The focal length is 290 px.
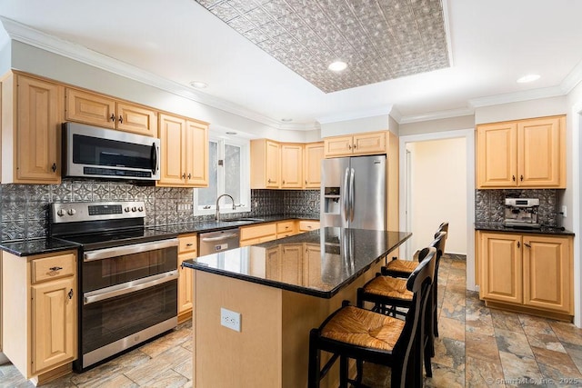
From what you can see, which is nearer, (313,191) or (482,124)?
(482,124)

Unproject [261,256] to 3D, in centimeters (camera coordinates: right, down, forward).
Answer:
(-17, 37, 172)

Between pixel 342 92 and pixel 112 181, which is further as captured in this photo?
pixel 342 92

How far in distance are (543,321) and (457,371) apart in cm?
166

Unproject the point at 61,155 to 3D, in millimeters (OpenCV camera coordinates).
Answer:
(-1829, -304, 2324)

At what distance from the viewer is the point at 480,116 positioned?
363 cm

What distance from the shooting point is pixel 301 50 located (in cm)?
234

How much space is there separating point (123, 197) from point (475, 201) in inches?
169

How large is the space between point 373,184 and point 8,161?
3692mm

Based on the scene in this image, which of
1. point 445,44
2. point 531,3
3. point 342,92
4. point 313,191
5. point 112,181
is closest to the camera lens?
point 531,3

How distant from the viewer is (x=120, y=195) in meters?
2.91

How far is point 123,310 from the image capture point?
2.36 meters

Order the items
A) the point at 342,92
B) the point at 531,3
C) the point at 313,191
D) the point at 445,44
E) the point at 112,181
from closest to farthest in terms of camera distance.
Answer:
the point at 531,3 < the point at 445,44 < the point at 112,181 < the point at 342,92 < the point at 313,191

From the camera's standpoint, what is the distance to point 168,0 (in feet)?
5.85

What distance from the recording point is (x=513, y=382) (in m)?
2.05

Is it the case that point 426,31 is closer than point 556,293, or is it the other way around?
point 426,31

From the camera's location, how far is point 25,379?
2.06 meters

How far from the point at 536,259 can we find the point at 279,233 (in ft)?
10.2

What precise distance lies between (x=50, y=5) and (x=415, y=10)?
2299 millimetres

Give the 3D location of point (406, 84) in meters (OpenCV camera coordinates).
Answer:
(1.23, -1.18, 3.12)

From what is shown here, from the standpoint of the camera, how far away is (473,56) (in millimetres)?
2508

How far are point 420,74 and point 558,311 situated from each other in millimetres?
2847

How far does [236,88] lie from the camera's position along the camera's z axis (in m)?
3.29
